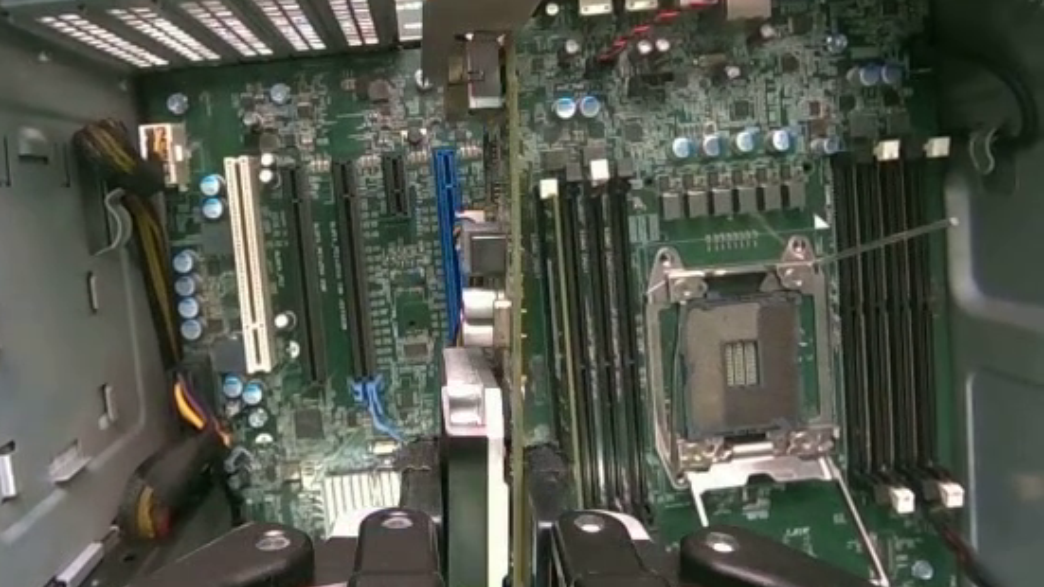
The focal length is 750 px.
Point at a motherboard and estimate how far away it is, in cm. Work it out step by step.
Location: (730, 345)
Edges: (179, 297), (943, 280)
Size in the image = √((943 − 179)² + (297 − 280)²) = 764 px
Physical size ≈ 31.5 cm
Distance = focal length × physical size / size in the image = 750 × 31.5 / 764 = 30.9 cm
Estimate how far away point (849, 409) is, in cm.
30.9
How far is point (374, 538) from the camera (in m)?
0.103
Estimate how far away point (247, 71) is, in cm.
29.9
